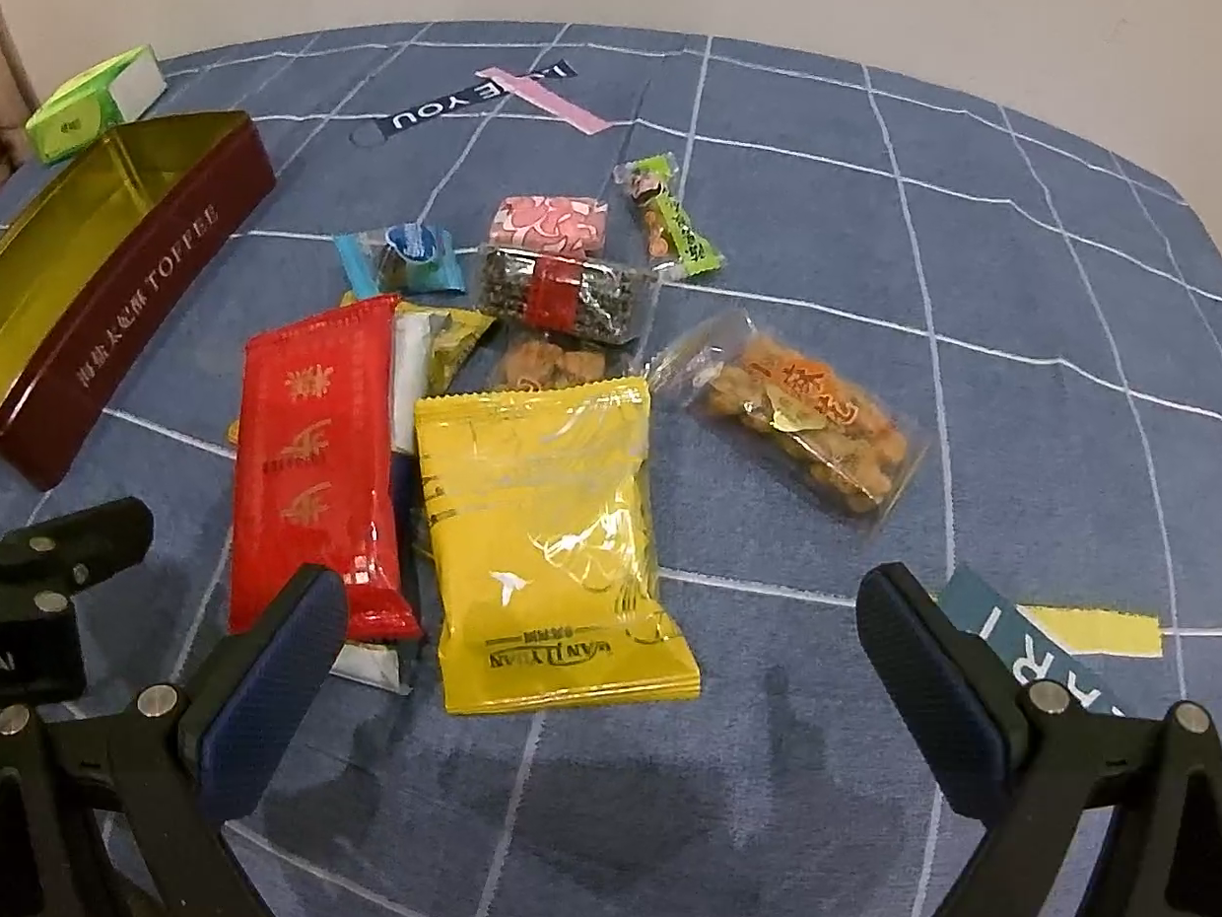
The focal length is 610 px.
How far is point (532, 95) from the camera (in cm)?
36.1
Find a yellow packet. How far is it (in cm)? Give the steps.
Position in the image: (536, 481)
Edges: (436, 561), (652, 539)
Size in the image = sqrt((652 - 436)**2 + (561 - 539)**2) = 217 px
Physical size ~ 6.0 cm
Distance = focal length * physical size / size in the image = 610 * 6.0 / 217 = 16.9 cm
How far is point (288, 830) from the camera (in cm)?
12.9
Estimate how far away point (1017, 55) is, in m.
0.349
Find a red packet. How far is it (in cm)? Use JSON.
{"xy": [311, 481], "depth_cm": 15.9}
